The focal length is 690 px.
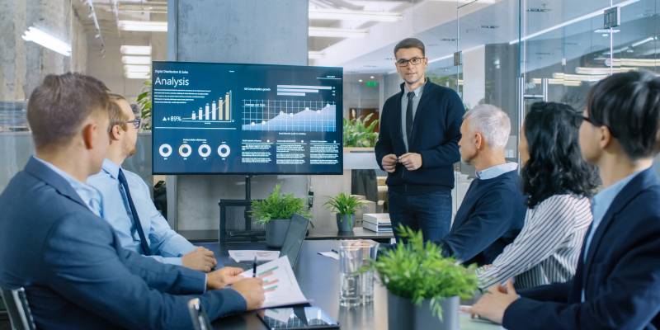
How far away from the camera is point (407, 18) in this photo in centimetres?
851

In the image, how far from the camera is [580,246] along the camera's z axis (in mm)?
2049

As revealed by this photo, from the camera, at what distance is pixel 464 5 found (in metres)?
5.34

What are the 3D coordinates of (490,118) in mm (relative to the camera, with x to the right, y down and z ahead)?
(613, -178, 2648)

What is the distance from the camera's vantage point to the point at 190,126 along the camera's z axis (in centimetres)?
425

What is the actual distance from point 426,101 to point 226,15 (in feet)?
4.86

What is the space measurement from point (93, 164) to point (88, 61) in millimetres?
4928

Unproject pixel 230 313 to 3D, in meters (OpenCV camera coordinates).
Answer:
(-0.26, 0.38, 1.79)

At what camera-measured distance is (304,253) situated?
2871mm

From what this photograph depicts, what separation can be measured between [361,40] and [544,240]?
7.30 metres

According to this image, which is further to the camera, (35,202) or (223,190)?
(223,190)

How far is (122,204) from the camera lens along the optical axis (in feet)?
8.71

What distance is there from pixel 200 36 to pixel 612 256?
3546 millimetres

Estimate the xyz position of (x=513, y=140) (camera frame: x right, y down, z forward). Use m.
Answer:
(1.17, -0.15, 4.41)

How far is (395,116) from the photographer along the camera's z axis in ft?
13.6

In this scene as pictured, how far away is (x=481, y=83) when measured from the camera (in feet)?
16.5

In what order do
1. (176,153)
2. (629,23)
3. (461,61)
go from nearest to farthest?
(629,23)
(176,153)
(461,61)

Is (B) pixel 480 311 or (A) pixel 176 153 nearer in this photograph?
(B) pixel 480 311

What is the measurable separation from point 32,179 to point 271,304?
68cm

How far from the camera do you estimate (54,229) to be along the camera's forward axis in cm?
146

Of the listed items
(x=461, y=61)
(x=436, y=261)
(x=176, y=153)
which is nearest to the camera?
(x=436, y=261)

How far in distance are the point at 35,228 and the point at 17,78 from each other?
3827 mm

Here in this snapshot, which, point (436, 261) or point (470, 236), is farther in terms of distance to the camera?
point (470, 236)
